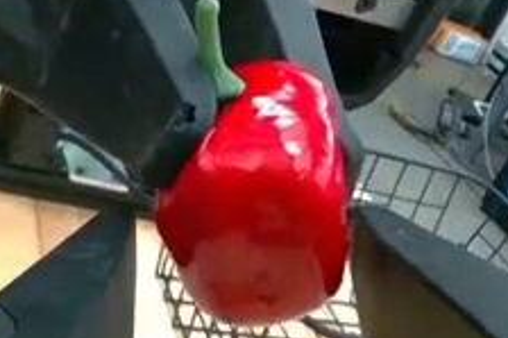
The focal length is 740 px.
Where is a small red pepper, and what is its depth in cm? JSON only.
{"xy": [252, 223], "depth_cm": 8.9}
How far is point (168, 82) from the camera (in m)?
0.094
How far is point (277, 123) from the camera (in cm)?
9.3
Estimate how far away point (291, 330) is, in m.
0.532
